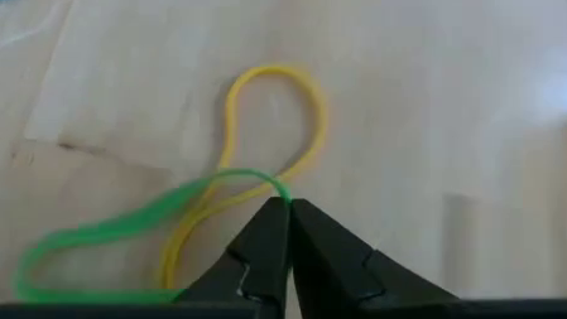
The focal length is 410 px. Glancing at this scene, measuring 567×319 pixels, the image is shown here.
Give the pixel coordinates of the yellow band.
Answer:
(273,129)

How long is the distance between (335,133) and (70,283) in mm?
89

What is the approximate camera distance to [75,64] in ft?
0.391

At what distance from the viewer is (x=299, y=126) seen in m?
0.133

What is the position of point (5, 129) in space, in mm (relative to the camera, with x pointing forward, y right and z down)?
(110, -78, -8)

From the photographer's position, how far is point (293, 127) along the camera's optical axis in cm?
13.2

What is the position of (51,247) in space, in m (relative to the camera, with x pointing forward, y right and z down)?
(0.106, -0.062, 0.024)

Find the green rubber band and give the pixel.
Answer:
(110, 242)

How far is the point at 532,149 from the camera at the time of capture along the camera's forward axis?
0.503 feet

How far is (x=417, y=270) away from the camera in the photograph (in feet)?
0.429

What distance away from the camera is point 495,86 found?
0.513ft

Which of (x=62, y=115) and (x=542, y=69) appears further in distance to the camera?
(x=542, y=69)

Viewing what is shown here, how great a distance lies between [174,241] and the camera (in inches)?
4.51

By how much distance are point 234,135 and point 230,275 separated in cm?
6.7

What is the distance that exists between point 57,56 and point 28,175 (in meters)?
0.037

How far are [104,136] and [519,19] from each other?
0.533 feet

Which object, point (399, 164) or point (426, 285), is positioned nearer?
point (426, 285)

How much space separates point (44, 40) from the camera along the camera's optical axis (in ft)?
0.389
